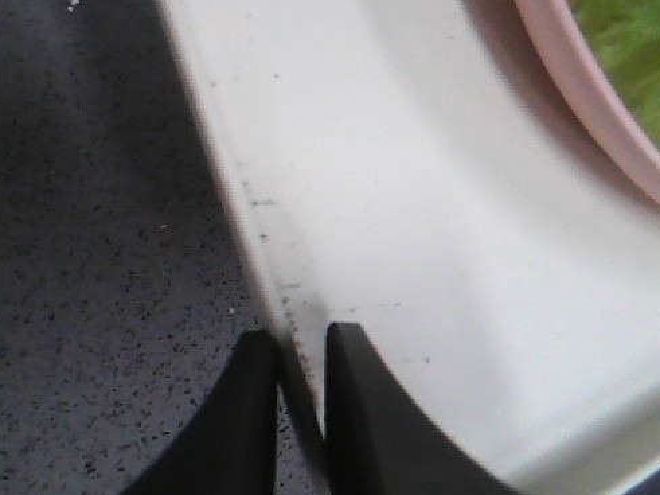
* **depth order the surface at x=522, y=206 vs the surface at x=39, y=355 - farther:** the surface at x=39, y=355
* **distance the surface at x=518, y=207 to the surface at x=464, y=365:** 4.0 cm
* **far object the surface at x=518, y=207 vs the surface at x=61, y=160:** the surface at x=61, y=160
